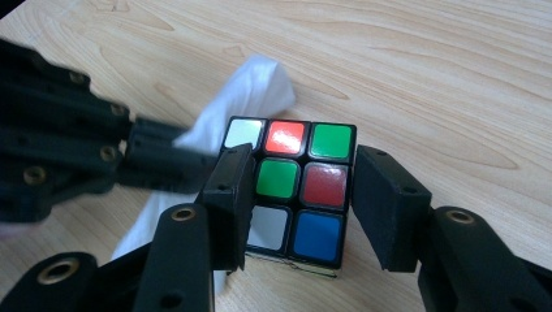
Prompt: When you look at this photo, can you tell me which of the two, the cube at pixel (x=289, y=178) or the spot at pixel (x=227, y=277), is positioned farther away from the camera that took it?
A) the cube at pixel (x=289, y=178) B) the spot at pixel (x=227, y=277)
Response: B

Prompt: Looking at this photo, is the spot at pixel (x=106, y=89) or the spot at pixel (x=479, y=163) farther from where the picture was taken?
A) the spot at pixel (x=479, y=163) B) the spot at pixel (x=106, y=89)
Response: B

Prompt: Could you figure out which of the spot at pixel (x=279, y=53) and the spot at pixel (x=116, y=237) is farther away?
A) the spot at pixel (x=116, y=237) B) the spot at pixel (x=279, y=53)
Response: B

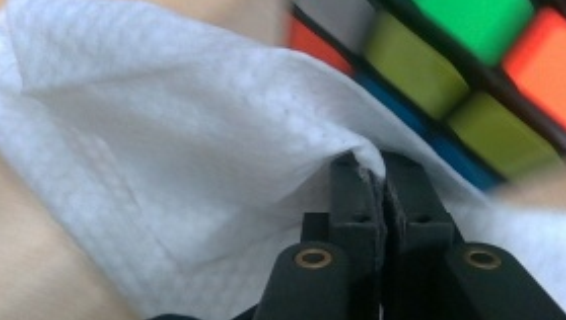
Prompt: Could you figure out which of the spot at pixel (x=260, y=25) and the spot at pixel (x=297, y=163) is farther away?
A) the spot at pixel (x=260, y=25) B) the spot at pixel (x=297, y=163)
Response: A

